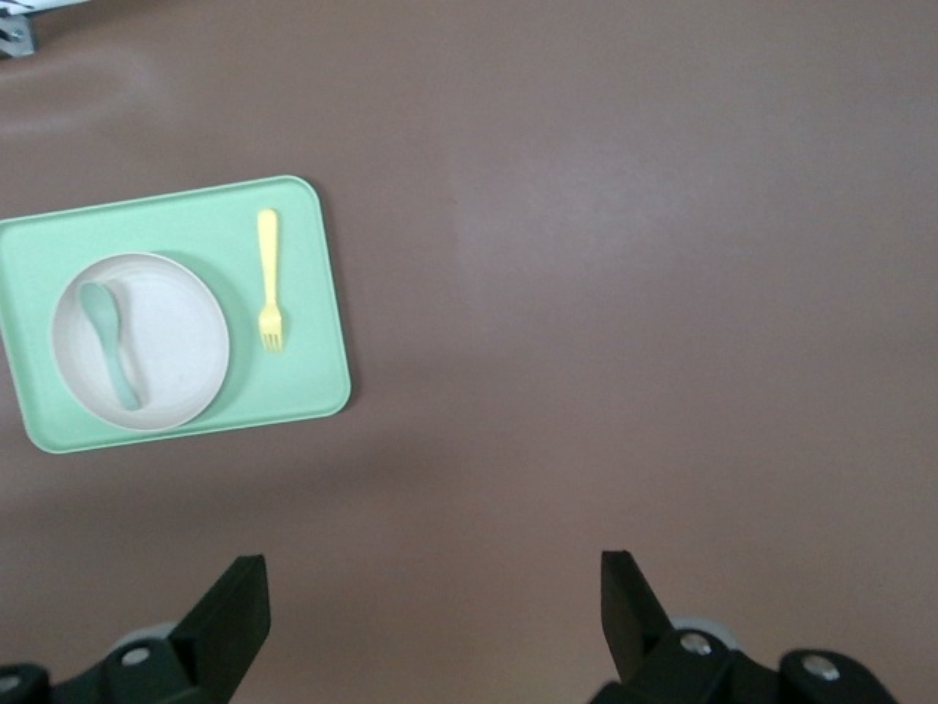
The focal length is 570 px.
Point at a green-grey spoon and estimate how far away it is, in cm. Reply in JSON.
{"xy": [98, 304], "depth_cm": 62.8}
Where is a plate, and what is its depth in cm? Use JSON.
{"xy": [173, 330], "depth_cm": 63.4}
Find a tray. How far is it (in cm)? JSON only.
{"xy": [202, 228], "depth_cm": 62.1}
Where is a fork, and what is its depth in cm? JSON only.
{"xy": [268, 321], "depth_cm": 62.9}
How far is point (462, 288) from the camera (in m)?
0.625
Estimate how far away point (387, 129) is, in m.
0.604
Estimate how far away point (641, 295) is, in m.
0.620
